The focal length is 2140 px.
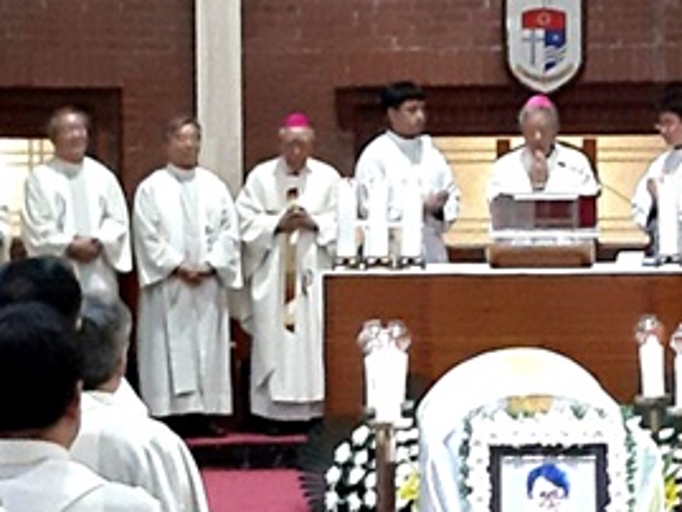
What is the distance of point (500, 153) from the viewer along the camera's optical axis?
14563 mm

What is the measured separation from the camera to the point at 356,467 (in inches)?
356

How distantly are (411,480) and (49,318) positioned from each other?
5183mm

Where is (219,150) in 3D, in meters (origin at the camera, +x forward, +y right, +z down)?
(13.98, -0.79, -0.68)

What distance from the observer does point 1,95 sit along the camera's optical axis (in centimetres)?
1422

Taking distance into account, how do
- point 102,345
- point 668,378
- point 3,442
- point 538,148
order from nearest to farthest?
point 3,442, point 102,345, point 668,378, point 538,148

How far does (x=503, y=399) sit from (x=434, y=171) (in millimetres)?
6763

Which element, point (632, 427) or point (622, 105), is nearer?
point (632, 427)

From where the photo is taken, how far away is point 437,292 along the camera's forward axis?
32.5 ft

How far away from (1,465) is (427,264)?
6931 mm

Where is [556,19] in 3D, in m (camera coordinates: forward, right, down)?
(14.31, 1.44, -1.59)

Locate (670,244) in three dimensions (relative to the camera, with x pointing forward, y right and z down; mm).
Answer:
(10571, 1636, -57)

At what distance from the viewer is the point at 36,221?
12764 mm

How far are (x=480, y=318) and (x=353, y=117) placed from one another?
15.7 feet

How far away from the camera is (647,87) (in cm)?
1434

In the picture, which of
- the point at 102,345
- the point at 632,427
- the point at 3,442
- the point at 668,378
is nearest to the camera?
the point at 3,442

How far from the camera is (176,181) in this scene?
13.0 meters

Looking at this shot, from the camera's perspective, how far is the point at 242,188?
45.2 ft

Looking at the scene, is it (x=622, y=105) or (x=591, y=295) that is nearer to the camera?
(x=591, y=295)

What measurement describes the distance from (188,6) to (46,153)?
1405mm

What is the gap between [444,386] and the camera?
21.2 ft

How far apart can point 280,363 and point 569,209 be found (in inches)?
125
